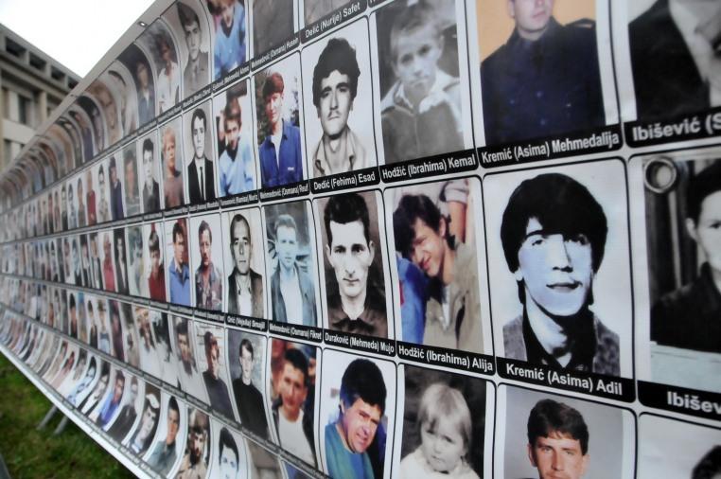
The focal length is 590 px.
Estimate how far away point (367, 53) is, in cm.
104.6
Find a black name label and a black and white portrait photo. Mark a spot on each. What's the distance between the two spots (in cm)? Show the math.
Black name label: pixel (552, 148), depth ≈ 80.1 cm
Black and white portrait photo: pixel (561, 266), depth ≈ 80.9 cm
Gap in the image plane ≈ 16.2 cm
Depth gap = 80.9 - 80.1 = 0.8 cm
Distance = √(gap in the image plane² + depth gap²) = √(16.2² + 0.8²) = 16.2 cm
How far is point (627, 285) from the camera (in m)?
0.75
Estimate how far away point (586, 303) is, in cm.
78.9
